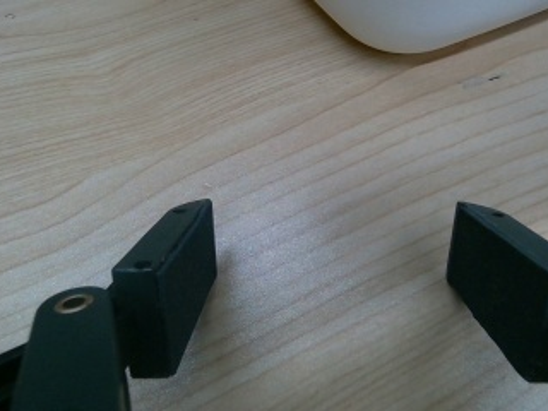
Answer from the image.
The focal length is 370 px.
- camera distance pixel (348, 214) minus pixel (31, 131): -2.2 centimetres
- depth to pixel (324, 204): 11.7 centimetres
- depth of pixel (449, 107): 13.5 centimetres
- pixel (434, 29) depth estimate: 12.9 centimetres
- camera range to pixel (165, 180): 12.4 centimetres
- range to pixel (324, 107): 13.7 centimetres
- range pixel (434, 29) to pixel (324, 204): 7.6 centimetres
